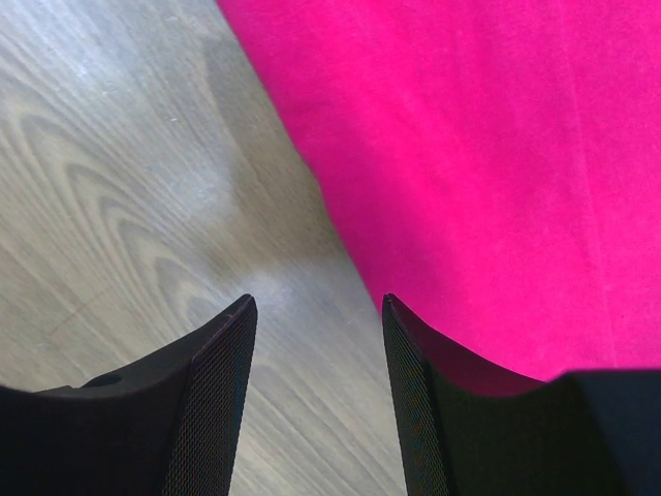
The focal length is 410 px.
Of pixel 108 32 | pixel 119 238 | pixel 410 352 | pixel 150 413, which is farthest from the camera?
pixel 119 238

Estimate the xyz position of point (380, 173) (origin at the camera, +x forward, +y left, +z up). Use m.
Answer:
(0.158, -0.018, 0.030)

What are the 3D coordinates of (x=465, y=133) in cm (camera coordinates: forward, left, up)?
(15.5, -5.1, 4.5)

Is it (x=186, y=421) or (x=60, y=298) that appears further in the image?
(x=60, y=298)

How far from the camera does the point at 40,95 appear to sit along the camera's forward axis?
0.14 m

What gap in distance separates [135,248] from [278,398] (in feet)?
0.32

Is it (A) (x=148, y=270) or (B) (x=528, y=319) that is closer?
(A) (x=148, y=270)

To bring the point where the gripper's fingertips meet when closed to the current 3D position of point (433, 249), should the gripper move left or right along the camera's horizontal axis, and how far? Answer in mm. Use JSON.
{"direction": "right", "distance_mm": 48}

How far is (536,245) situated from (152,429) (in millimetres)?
165

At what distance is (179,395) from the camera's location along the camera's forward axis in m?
0.08

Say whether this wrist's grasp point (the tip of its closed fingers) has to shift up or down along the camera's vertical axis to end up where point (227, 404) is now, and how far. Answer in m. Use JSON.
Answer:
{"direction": "down", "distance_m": 0.022}

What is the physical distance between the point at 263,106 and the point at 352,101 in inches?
1.27

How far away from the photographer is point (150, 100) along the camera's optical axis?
0.14 m

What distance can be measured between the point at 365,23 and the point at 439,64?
3.0 cm

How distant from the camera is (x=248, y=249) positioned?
16.7 cm

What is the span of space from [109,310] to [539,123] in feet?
0.62

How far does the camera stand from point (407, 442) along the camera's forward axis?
0.343ft

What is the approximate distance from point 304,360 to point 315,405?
28mm

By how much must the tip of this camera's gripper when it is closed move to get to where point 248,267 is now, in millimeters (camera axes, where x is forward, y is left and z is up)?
(21, 29, 13)

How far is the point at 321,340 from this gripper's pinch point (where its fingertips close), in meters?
0.04

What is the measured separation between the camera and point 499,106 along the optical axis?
15.2 cm

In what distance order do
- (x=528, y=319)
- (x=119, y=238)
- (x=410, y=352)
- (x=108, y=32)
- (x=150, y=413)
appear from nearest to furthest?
(x=150, y=413) → (x=410, y=352) → (x=108, y=32) → (x=119, y=238) → (x=528, y=319)

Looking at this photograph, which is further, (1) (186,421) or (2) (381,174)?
(2) (381,174)

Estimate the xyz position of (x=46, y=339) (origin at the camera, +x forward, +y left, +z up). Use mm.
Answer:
(173, 124, -39)

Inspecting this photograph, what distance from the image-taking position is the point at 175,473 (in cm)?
7.5

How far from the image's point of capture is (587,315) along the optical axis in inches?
7.58

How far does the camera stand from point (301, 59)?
13.9 cm
